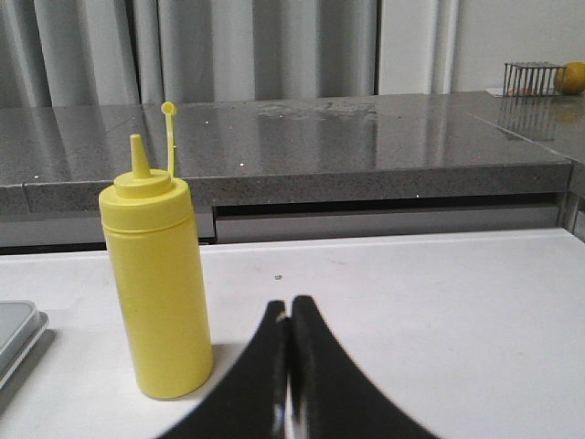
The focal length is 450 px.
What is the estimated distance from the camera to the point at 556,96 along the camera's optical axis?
1017 mm

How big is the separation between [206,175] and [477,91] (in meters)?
0.831

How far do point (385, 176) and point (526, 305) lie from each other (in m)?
0.212

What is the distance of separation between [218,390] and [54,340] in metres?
0.420

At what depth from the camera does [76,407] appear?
0.349 meters

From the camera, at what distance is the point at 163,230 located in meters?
0.301

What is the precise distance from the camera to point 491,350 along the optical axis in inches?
15.40

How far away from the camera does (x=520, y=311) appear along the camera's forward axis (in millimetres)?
441

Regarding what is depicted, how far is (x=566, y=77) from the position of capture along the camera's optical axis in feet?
3.299

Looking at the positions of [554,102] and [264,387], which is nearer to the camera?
[264,387]

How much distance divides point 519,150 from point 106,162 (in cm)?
57.5

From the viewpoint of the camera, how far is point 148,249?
301 millimetres

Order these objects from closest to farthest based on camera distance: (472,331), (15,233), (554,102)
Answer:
1. (472,331)
2. (15,233)
3. (554,102)

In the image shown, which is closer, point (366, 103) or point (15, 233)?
point (15, 233)

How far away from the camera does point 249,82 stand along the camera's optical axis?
1.131 m

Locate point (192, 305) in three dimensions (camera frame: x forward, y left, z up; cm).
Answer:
(33.5, 7.2, -7.1)

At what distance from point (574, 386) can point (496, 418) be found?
0.077m

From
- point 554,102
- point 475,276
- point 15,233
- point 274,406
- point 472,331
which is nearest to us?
point 274,406

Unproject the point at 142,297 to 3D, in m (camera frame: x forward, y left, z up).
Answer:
(0.315, 0.103, -0.062)

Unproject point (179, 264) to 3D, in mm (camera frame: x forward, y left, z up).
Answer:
(316, 77, -39)

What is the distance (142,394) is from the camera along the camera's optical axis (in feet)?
1.177

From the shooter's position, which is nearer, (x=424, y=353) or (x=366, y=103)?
(x=424, y=353)

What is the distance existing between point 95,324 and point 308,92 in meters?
0.851
